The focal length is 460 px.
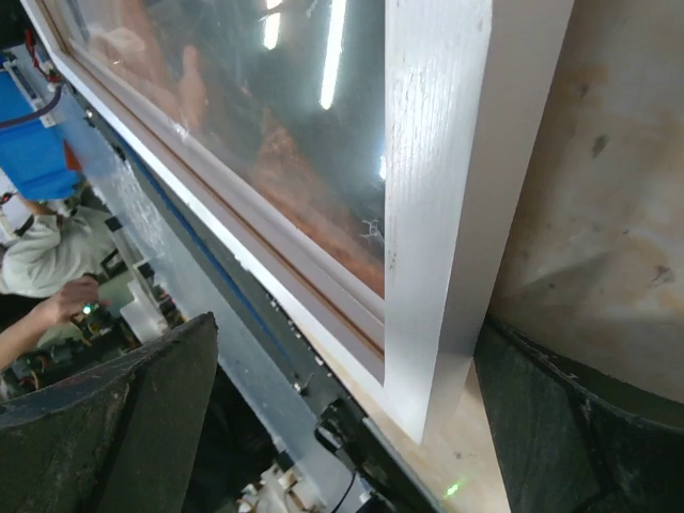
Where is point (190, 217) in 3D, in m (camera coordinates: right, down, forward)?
(-0.129, -0.033, 0.400)

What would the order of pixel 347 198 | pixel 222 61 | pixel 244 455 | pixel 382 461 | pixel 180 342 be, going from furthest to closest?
1. pixel 244 455
2. pixel 382 461
3. pixel 222 61
4. pixel 347 198
5. pixel 180 342

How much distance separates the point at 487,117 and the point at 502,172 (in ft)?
0.050

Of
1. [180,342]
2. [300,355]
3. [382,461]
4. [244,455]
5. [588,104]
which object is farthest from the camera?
[244,455]

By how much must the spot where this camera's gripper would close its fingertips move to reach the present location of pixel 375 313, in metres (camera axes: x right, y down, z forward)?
(0.012, 0.001, 0.034)

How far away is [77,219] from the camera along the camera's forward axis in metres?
2.738

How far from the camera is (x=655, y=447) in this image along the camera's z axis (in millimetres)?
60

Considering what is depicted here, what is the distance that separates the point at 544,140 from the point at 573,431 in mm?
57

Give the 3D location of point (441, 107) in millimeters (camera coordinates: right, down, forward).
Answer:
(16, -24, 75)

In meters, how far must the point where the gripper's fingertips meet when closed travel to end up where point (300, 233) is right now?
0.074

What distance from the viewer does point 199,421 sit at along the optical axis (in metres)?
0.131

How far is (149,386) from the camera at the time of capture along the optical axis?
0.098m

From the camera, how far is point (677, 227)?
0.082 metres

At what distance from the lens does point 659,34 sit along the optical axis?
69 mm

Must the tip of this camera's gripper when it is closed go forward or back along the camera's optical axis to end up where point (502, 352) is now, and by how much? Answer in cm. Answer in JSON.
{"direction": "back", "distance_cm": 2.9}

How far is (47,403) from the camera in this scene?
81 millimetres

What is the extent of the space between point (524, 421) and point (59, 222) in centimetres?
312.8

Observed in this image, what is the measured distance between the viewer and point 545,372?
94 mm

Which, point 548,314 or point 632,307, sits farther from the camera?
point 548,314

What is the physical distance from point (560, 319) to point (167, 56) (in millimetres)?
228

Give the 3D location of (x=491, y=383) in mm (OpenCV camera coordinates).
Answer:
(43, 36, 130)

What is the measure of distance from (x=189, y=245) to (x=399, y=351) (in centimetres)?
35.9

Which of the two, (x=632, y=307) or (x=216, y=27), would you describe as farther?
(x=216, y=27)

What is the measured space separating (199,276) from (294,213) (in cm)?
33.2

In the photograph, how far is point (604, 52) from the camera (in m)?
0.076

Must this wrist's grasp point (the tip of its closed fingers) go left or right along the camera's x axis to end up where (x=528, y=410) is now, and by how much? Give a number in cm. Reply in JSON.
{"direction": "right", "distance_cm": 4.1}
